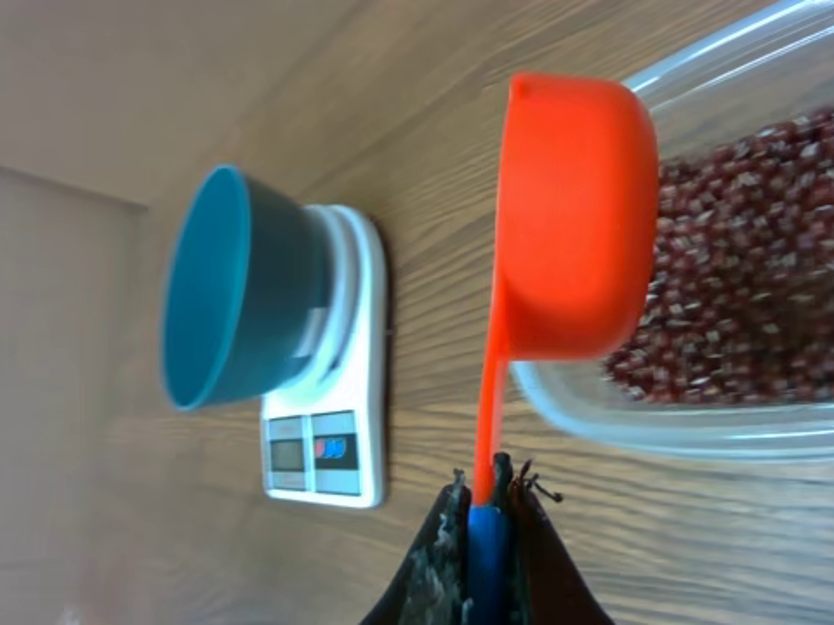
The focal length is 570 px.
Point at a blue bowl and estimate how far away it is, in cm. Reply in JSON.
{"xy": [244, 294], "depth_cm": 31.9}
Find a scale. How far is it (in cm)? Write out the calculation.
Location: (322, 424)
Opposite edges: (322, 503), (326, 205)
Span in the image = √((326 - 322)² + (503 - 205)²) = 298 px
Real span ≈ 21.2 cm
Depth = focal length · real span / span in the image = 570 · 21.2 / 298 = 40.6 cm
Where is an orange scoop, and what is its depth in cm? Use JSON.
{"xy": [575, 188], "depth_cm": 10.0}
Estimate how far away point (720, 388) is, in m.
0.195
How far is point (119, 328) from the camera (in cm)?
101.2
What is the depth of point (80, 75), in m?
0.643
